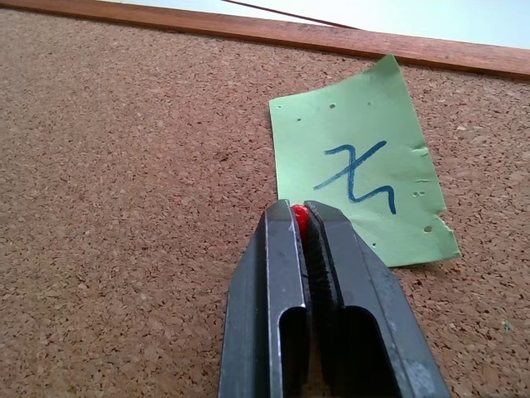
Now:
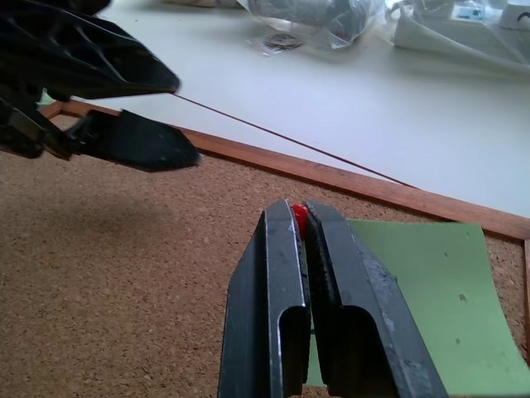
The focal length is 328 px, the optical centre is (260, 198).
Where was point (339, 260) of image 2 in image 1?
on the gripper
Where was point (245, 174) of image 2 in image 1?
[211, 47]
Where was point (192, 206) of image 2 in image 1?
[143, 89]
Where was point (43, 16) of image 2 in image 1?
out of view
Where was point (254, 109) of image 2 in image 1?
out of view
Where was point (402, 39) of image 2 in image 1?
out of view
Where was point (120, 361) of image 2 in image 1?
[49, 271]
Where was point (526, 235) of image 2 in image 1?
out of view
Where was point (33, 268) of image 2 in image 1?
out of view
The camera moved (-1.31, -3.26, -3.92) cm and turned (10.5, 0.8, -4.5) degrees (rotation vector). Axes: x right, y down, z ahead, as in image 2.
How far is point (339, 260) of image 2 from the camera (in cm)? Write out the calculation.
Same point in image 1: it moves with the camera, so can't triangulate
Estimated depth ≈ 6.8 cm
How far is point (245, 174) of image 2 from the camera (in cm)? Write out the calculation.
Same point in image 1: (211, 47)
Lens distortion: small
Corrected for the turn = (211, 47) rotated by (-10.5, -0.8, 4.5) degrees = (219, 111)
Parallax in y = 111 - 174 = -63 px
Pixels from centre = 111 - 198 = -87 px
Depth = (focal length × move down - pixels from centre × move ahead) / parallax = (328 × (-3.26) - (-87) × (-3.92)) / (-63) = (-1069.28 - 341.04) / (-63) = -1410.32 / (-63) = 22.4 cm
